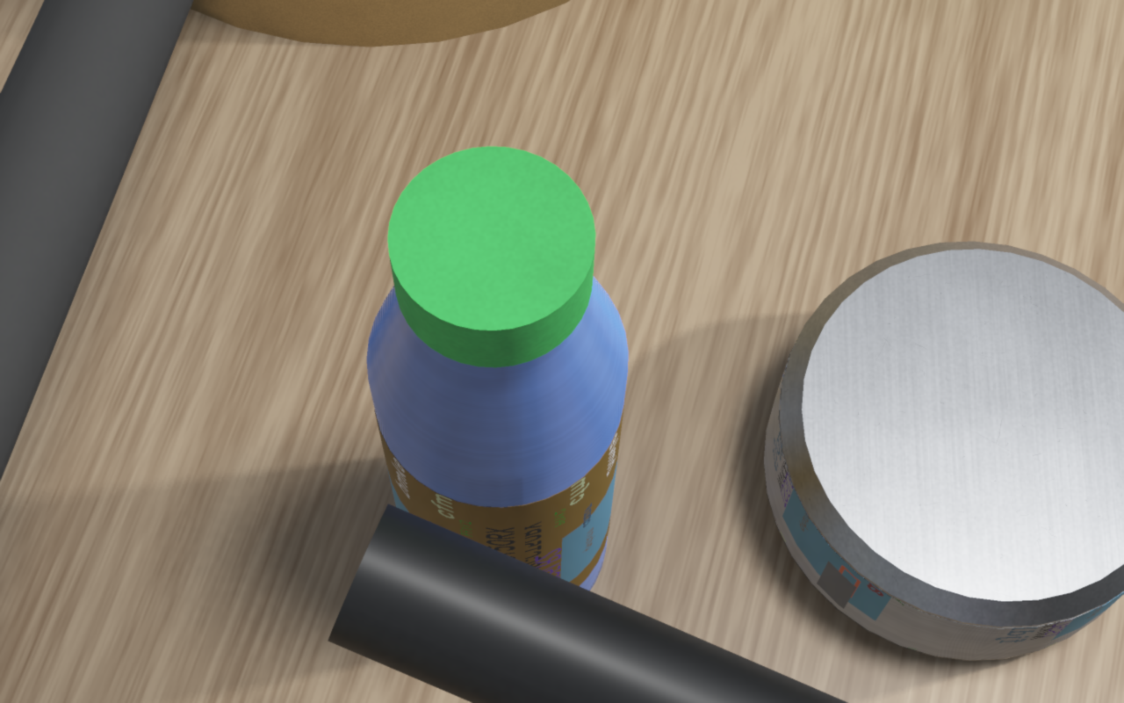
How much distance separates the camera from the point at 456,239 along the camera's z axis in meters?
0.248

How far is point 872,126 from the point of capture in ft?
1.375

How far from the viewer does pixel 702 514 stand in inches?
14.87

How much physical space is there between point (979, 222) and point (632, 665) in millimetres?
201

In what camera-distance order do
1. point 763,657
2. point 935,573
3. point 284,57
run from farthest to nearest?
1. point 284,57
2. point 763,657
3. point 935,573

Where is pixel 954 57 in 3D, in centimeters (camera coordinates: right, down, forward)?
(9.7, -7.3, 42.8)

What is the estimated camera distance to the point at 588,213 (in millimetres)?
250

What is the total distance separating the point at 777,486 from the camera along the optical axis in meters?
0.363

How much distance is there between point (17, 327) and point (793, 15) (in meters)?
0.245

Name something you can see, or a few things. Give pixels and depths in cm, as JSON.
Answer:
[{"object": "can", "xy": [956, 450], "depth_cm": 34.7}]

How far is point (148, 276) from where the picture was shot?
1.311ft

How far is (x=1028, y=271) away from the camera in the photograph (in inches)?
14.33

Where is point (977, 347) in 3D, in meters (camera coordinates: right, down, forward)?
(0.086, -0.001, 0.357)

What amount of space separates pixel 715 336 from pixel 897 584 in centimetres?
8.2

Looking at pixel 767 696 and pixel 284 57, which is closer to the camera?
pixel 767 696

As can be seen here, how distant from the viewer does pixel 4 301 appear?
0.243 meters

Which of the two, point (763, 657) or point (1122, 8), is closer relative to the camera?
point (763, 657)

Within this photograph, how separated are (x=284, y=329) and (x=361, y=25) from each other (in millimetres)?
79
